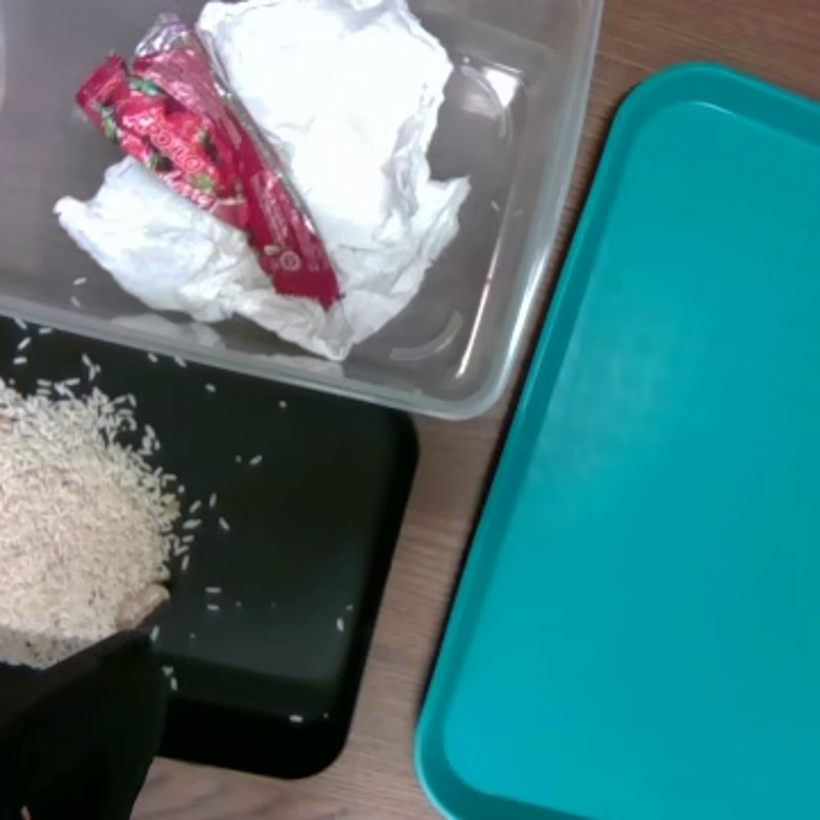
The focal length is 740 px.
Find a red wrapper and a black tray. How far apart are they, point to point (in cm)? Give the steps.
Red wrapper: pixel (156, 101), depth ~ 31.5 cm
Black tray: pixel (267, 659), depth ~ 37.5 cm
Difference in the image plane ~ 26.0 cm
Depth difference = 37.5 - 31.5 = 6.0 cm
Straight-line distance = sqrt(difference in the image plane**2 + depth difference**2) = sqrt(26.0**2 + 6.0**2) = 26.7 cm
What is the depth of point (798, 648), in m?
0.41
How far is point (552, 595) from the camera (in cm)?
39.2
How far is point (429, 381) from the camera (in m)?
0.37
